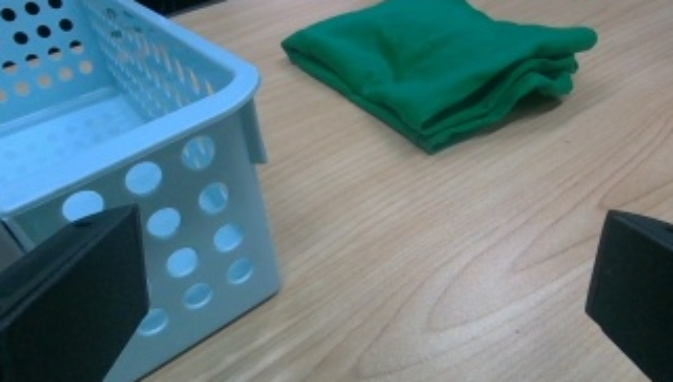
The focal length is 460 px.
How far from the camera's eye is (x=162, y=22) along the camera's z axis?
0.170m

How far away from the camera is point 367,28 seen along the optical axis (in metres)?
0.295

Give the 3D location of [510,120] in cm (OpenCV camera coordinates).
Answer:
(9.0, -3.7, 23.9)

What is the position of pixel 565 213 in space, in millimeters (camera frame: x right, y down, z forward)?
(90, 9, 182)

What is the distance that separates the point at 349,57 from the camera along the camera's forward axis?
11.18 inches

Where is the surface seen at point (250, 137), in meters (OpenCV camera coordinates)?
(-0.024, -0.015, 0.125)

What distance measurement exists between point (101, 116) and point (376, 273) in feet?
0.787

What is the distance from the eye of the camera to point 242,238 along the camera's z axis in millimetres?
141

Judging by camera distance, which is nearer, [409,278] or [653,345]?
[653,345]

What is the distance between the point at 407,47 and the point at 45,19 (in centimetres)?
24.9

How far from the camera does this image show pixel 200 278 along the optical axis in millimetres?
138

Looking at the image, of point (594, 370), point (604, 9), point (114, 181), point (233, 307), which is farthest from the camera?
point (604, 9)

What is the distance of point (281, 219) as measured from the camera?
200 millimetres

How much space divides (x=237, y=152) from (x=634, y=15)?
0.335 metres

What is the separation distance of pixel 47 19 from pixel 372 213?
0.274m

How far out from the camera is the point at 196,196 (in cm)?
12.2

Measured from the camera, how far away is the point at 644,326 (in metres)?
0.079

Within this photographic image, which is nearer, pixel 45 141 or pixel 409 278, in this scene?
pixel 409 278

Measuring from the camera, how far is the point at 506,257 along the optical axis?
0.168 metres

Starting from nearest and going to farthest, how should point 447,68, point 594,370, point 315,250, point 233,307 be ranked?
point 594,370 → point 233,307 → point 315,250 → point 447,68

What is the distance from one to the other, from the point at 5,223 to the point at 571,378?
0.146 m

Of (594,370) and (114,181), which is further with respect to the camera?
(594,370)

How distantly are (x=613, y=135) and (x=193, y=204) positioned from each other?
19.6cm
